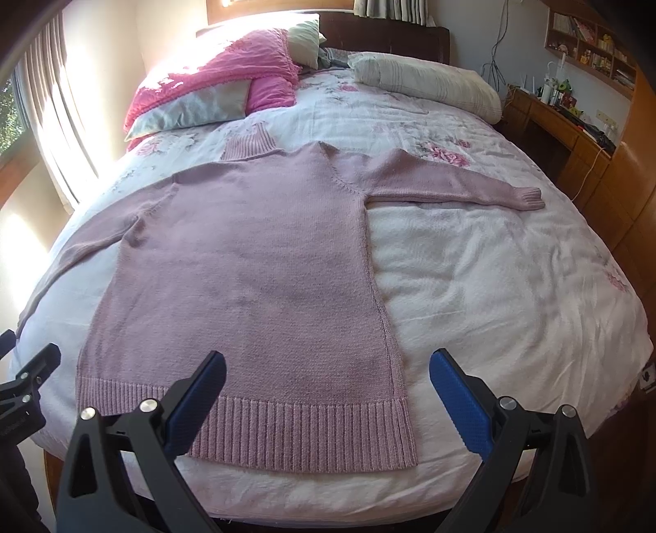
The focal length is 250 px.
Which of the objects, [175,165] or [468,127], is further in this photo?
[468,127]

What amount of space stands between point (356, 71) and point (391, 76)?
0.15 m

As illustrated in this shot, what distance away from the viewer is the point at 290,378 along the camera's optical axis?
242 mm

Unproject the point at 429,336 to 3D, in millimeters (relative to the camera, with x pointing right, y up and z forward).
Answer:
(114, -65, 263)

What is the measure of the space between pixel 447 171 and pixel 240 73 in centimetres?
76.6

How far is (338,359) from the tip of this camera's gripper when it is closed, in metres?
0.13

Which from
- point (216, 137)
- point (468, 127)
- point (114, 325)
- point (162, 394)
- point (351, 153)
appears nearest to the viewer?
point (162, 394)

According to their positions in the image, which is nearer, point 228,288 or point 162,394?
point 162,394

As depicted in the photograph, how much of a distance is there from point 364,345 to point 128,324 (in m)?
0.31

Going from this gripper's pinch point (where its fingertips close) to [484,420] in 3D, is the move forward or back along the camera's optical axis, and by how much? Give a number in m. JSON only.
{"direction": "back", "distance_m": 0.067}

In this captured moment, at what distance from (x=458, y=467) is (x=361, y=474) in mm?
105

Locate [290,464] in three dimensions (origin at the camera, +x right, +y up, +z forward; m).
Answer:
(-0.036, -0.180, 0.192)

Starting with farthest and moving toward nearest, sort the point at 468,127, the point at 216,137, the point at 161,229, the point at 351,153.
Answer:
1. the point at 468,127
2. the point at 216,137
3. the point at 351,153
4. the point at 161,229

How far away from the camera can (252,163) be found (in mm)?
484

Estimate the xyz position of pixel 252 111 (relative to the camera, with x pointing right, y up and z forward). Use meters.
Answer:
(-0.248, 0.548, 0.664)

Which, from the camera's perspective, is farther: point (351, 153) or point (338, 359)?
point (351, 153)

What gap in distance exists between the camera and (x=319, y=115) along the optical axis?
587mm

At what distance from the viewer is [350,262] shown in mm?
318

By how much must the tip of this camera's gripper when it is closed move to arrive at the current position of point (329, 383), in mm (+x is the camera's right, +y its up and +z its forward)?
(-1, -70, 111)

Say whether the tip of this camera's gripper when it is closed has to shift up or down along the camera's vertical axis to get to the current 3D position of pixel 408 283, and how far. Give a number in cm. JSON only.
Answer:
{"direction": "up", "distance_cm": 3.0}

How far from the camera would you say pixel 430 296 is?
0.29 meters

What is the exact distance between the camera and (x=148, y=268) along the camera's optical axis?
12.59 inches

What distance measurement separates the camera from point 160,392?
0.22 m

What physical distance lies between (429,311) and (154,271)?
0.39 m

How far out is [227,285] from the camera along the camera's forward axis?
304 millimetres

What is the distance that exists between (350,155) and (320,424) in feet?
1.56

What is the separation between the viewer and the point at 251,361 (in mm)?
249
